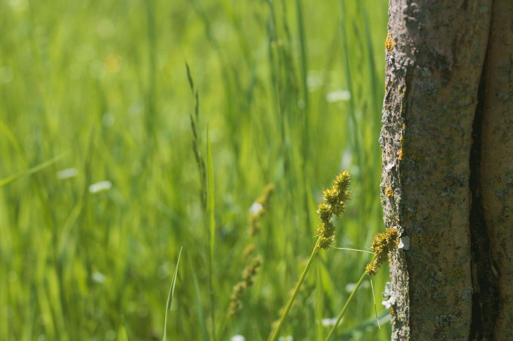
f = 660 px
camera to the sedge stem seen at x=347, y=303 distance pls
Measured from the camera, the sedge stem seen at x=347, y=303 is 28.2 cm away.
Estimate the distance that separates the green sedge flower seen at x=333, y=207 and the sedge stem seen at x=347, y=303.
The distance of the green sedge flower seen at x=333, y=207 from the sedge stem seen at x=347, y=303 is about 4.5 cm.
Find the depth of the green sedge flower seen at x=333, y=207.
In camera coordinates, the green sedge flower seen at x=333, y=207 has a depth of 26.8 cm.
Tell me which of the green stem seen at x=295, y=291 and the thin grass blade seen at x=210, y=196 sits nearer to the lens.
Between the green stem seen at x=295, y=291 and the thin grass blade seen at x=210, y=196, the one more in the foreground is the green stem.
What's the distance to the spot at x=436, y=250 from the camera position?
From the viewpoint of this photo, the spot at x=436, y=250 is 28.1 cm away.
